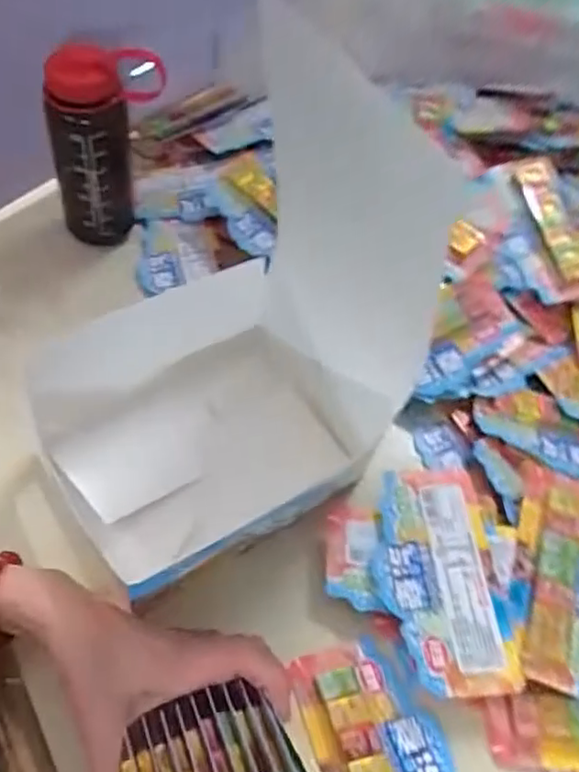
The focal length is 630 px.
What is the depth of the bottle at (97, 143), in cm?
55.2
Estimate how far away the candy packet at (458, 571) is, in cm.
41.7
